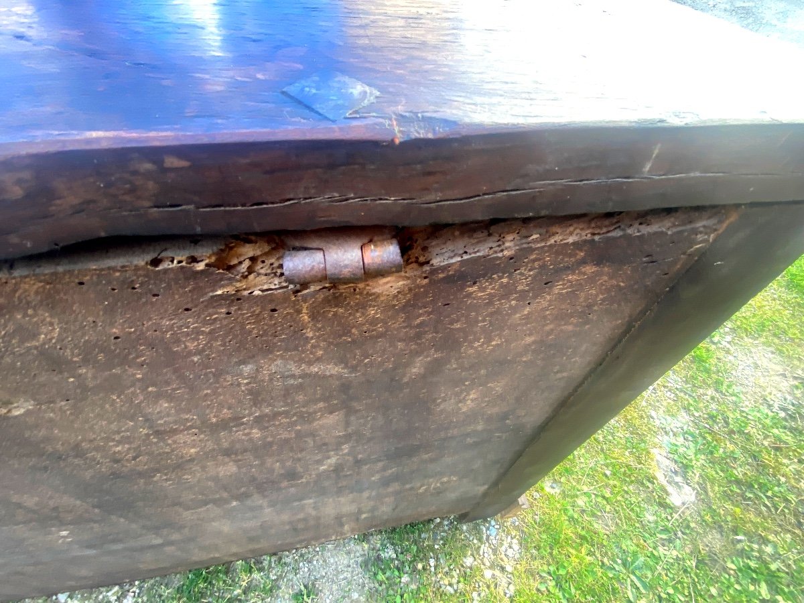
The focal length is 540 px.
[request] Distance from the spot at [228, 132] to the rusted iron fitting near [340, 254]? In inches, please. No need to be exact.
[reply] They're about 3 inches apart.
[request] camera to the rusted iron fitting distance pls
In inches, please. No need to be exact.
[reply] The rusted iron fitting sits about 11 inches away.
[request] Am I right that the spot at [122, 408] is closer to the camera than the spot at [360, 264], or not?
[reply] no
